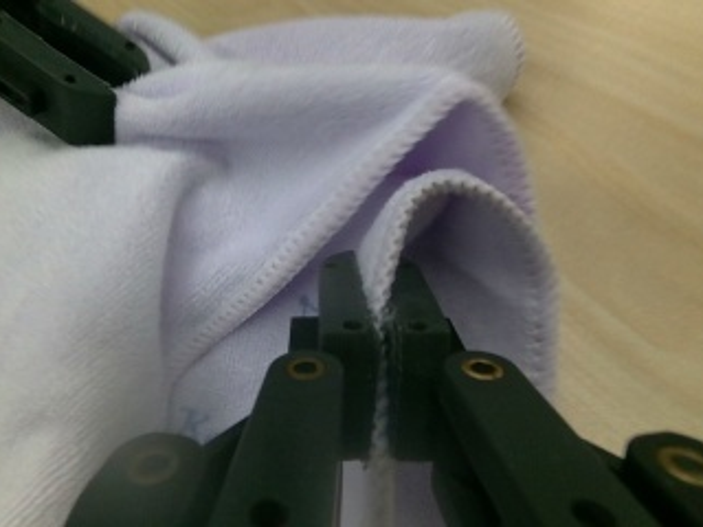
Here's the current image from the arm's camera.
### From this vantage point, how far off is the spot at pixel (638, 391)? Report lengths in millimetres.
113 millimetres

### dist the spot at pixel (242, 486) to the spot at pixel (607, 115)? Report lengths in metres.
0.159 metres

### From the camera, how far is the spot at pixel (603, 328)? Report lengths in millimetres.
123 millimetres

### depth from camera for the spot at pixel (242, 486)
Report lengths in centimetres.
4.9 centimetres

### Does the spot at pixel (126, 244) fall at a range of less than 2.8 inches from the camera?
no

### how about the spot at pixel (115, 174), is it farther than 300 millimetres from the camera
no

